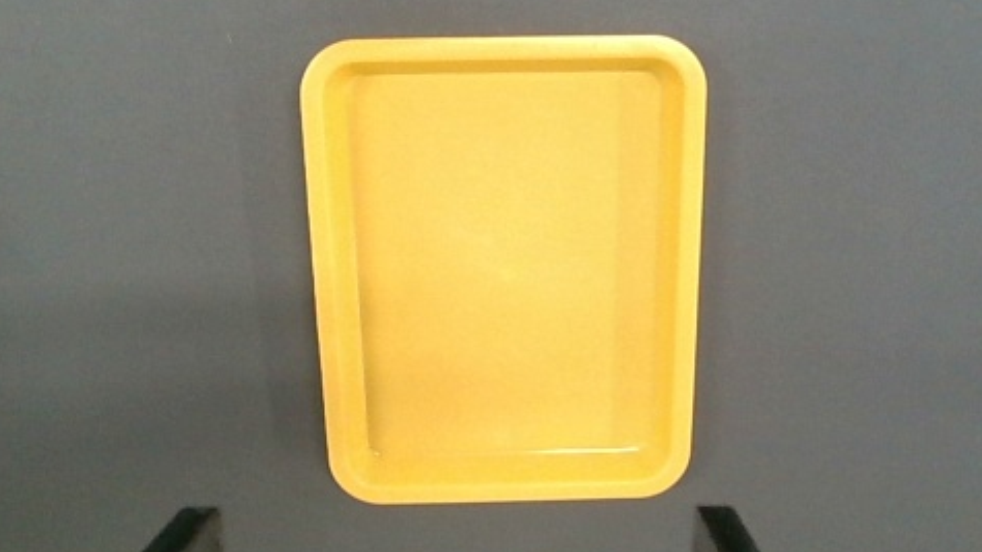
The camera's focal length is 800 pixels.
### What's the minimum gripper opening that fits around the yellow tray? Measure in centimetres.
26.2

